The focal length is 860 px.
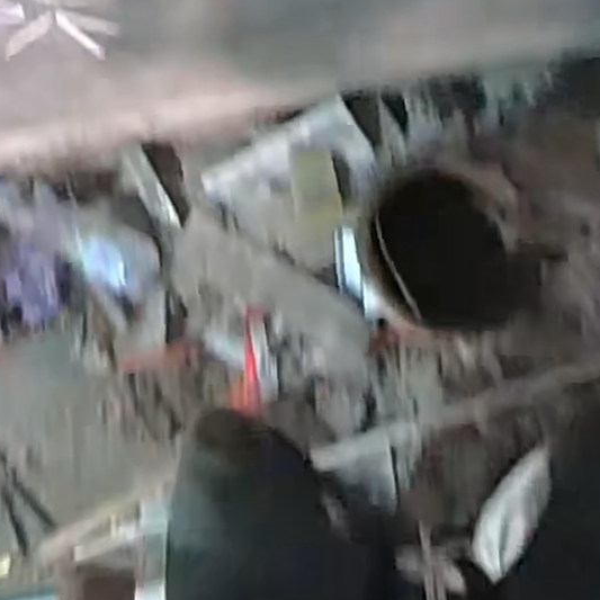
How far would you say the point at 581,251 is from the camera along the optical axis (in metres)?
1.25

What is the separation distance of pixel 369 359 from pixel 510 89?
1.498ft

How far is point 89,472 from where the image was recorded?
140.2 cm

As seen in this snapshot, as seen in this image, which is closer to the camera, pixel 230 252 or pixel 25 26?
pixel 25 26

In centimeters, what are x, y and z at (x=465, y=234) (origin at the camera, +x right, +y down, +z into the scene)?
(24.0, -9.5, 125.5)

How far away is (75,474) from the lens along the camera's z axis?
1402mm

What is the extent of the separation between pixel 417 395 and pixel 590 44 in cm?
57.4

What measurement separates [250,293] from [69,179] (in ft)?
1.20

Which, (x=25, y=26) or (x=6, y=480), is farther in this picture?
(x=6, y=480)

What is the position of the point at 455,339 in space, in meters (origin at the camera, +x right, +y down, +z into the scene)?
(0.235, 0.060, 1.308)

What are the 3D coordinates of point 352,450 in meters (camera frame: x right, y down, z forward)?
(0.083, 0.237, 1.354)

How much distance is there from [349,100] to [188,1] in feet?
1.66

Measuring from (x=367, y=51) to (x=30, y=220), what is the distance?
599 millimetres

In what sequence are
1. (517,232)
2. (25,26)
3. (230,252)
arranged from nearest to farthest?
(25,26) < (517,232) < (230,252)

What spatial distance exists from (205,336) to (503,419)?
0.48 m

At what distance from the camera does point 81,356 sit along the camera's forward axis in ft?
4.63

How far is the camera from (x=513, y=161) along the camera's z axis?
4.000 feet

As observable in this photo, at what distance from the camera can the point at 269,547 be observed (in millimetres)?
800

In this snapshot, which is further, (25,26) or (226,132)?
(226,132)

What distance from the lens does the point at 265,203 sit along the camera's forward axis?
4.371 ft

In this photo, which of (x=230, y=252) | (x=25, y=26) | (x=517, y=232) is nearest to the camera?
(x=25, y=26)

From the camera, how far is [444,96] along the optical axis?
1.28m

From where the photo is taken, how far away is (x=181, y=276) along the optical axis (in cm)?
137.8
